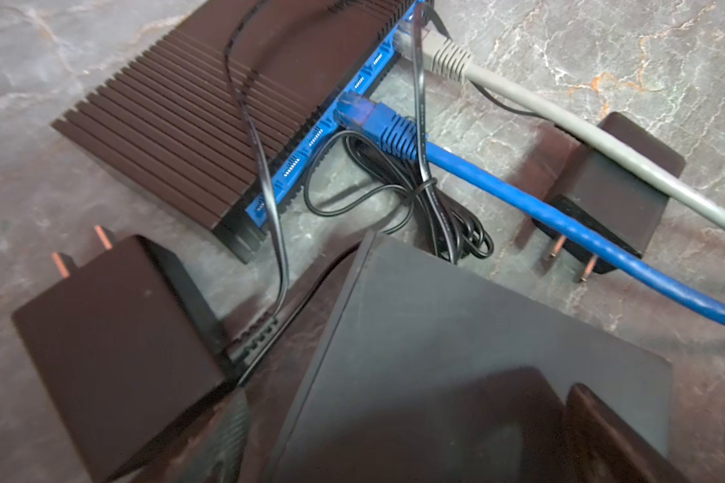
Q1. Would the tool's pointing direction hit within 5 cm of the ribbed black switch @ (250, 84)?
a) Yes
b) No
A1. b) No

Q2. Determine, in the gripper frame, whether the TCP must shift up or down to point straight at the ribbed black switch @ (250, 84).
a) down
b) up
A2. b) up

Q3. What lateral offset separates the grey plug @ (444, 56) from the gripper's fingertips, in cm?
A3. 1.8 cm right

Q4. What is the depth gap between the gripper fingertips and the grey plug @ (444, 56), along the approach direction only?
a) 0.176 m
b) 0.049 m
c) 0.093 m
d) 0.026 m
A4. c) 0.093 m

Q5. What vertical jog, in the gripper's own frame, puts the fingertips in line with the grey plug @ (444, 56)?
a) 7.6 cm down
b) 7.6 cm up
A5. b) 7.6 cm up

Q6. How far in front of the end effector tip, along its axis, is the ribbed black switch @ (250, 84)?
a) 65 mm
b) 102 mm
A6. a) 65 mm

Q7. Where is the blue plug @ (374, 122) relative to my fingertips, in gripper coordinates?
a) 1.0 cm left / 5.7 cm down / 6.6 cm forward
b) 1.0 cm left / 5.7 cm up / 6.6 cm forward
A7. b) 1.0 cm left / 5.7 cm up / 6.6 cm forward

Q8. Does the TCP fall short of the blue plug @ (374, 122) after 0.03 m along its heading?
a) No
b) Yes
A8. b) Yes

